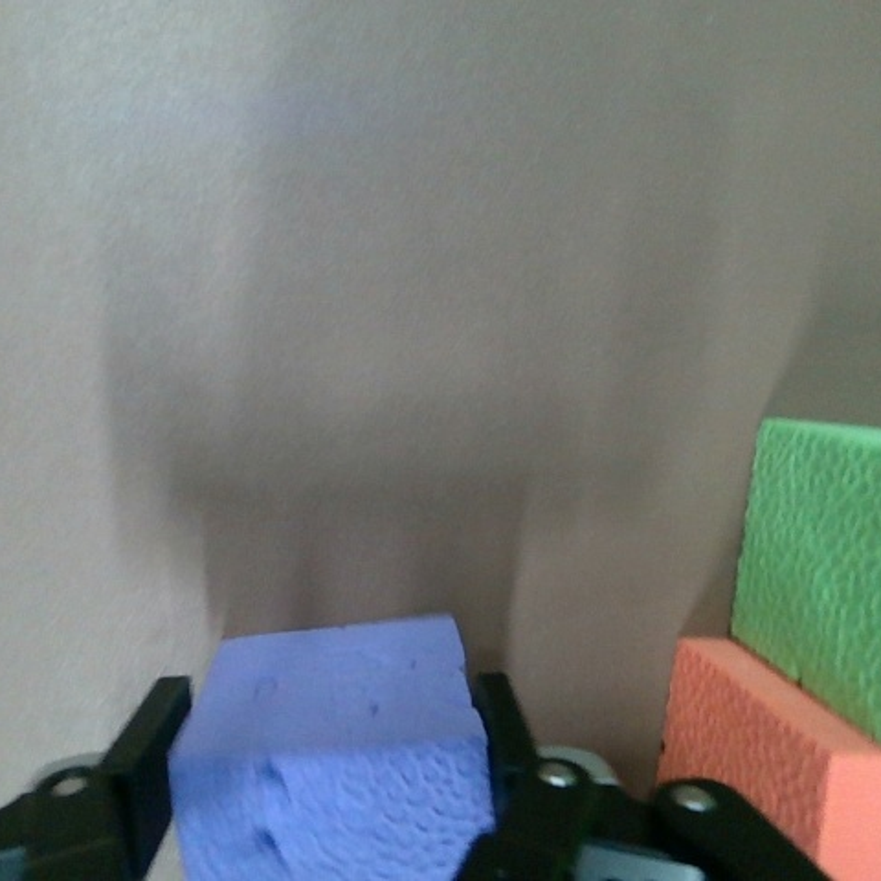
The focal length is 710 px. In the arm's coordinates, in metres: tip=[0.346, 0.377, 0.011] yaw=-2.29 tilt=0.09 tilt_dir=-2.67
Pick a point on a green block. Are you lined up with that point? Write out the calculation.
Green block: at (863, 579)
Going straight down, the gripper lands at: (333, 702)
Error right in the image ≈ 0.111 m
Error up in the image ≈ 0.031 m
Image right, in the arm's axes = (cos(yaw), sin(yaw)) = (cos(-2.29), sin(-2.29)) = (-0.659, -0.752)
Image up, in the arm's axes = (-sin(yaw), cos(yaw)) = (0.752, -0.659)
Move = error right * image right + error up * image up = 0.111 * (-0.659, -0.752) + 0.031 * (0.752, -0.659) = (-0.050, -0.104) m
New position = tip + move = (0.346, 0.377) + (-0.050, -0.104) = (0.296, 0.273) m
Length of the move = sqrt((-0.050)^2 + (-0.104)^2) = 0.115 m
Lined up (within 0.02 m)? 0.115 >= 0.02, so no
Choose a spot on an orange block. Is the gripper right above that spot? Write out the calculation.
Orange block: at (762, 753)
Going straight down, the gripper lands at: (333, 702)
Error right in the image ≈ 0.094 m
Error up in the image ≈ -0.010 m
Image right, in the arm's axes = (cos(yaw), sin(yaw)) = (cos(-2.29), sin(-2.29)) = (-0.659, -0.752)
Image up, in the arm's axes = (-sin(yaw), cos(yaw)) = (0.752, -0.659)
Move = error right * image right + error up * image up = 0.094 * (-0.659, -0.752) + (-0.010) * (0.752, -0.659) = (-0.069, -0.064) m
New position = tip + move = (0.346, 0.377) + (-0.069, -0.064) = (0.277, 0.313) m
Length of the move = sqrt((-0.069)^2 + (-0.064)^2) = 0.094 m
Lined up (within 0.02 m)? 0.094 >= 0.02, so no
